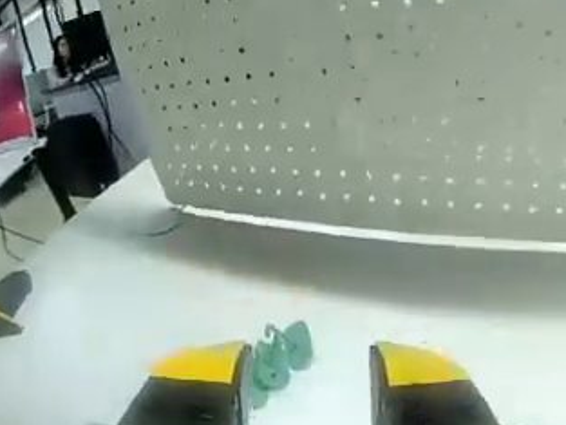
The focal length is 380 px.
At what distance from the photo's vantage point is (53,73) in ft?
9.320

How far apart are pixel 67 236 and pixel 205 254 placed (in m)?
0.276

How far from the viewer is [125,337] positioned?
0.348m

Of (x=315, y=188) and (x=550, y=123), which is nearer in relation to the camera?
(x=550, y=123)

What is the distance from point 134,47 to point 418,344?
0.414 m

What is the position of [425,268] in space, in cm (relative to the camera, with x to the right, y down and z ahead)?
(13.1, 5.5, 33.6)

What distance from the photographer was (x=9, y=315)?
0.399 m

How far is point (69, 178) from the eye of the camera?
251.5cm

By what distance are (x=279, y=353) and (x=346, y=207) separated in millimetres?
163

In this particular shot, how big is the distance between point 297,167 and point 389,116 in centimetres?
11.4

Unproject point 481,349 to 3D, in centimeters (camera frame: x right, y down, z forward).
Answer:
(14.8, 10.9, 25.0)

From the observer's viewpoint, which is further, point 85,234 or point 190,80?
point 85,234

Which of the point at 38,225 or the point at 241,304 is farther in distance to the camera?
the point at 38,225

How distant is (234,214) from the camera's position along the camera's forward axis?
1.603ft

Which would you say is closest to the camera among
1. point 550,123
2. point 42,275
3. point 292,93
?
point 550,123

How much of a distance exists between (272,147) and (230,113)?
5.6cm

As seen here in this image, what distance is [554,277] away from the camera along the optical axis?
27.5 cm

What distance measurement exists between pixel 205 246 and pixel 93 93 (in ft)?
7.725

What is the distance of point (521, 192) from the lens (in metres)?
0.283

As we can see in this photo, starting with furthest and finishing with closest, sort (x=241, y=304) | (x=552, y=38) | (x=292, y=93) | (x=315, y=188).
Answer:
(x=315, y=188)
(x=241, y=304)
(x=292, y=93)
(x=552, y=38)

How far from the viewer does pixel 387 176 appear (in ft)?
1.107

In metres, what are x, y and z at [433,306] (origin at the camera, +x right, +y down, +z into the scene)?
(0.124, 0.082, 0.298)

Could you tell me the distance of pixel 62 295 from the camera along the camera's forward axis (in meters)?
0.422
